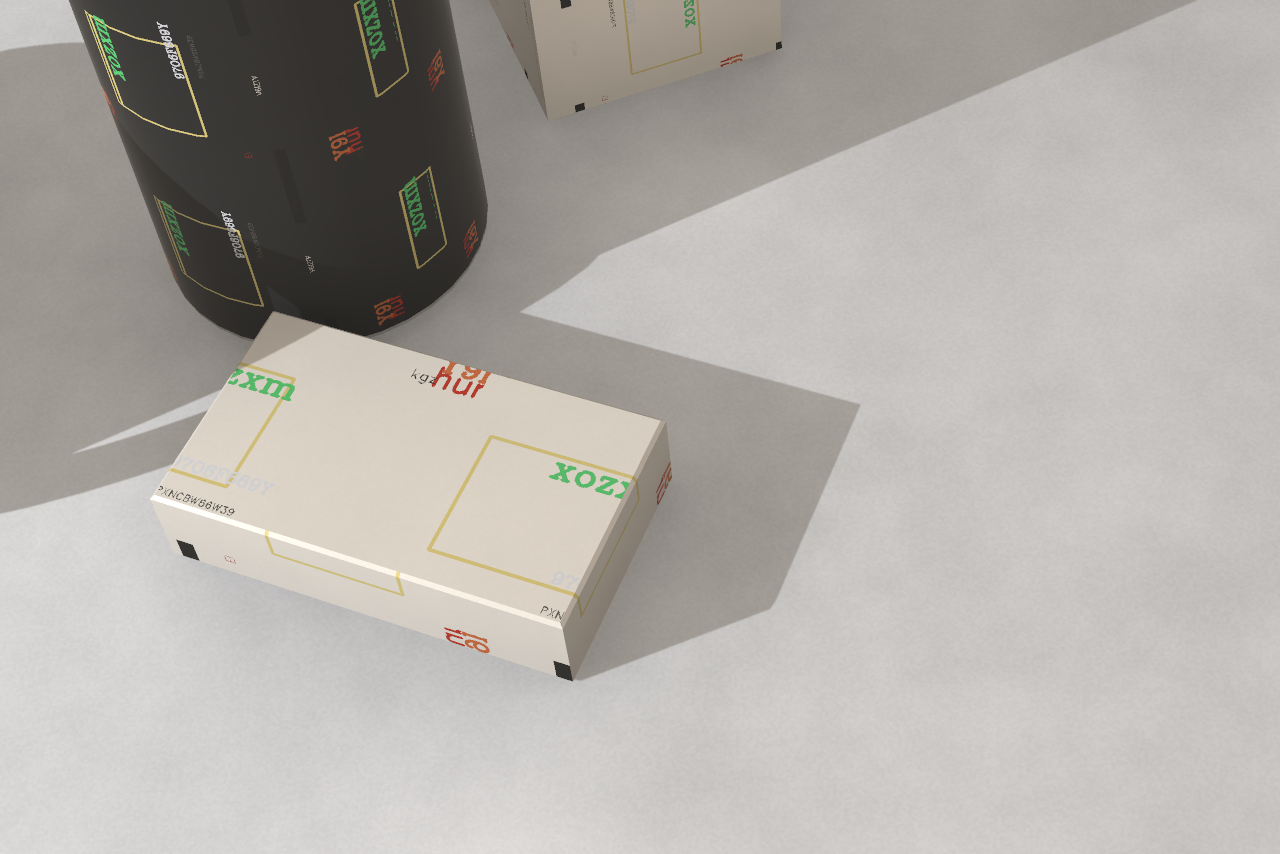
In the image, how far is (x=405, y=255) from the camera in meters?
0.453

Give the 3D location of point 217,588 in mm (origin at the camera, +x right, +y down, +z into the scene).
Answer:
(-87, 33, 433)

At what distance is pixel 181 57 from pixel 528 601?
12.2 cm

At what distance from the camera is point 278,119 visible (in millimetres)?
411

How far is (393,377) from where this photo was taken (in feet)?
1.433

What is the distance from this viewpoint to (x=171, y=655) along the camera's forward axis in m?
0.424

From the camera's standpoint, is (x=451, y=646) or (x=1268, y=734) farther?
(x=451, y=646)

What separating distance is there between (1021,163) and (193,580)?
0.686 feet

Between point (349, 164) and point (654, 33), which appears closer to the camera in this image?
point (349, 164)

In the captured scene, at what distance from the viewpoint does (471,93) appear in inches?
20.32

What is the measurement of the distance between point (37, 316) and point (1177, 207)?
0.260m

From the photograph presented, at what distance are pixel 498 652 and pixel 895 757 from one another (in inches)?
3.14

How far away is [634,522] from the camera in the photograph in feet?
1.389

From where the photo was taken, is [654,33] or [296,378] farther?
[654,33]

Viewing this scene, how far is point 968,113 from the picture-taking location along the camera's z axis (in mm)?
499

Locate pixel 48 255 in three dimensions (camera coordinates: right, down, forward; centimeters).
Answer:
(-13.8, -4.0, 49.4)

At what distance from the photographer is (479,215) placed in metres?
0.476
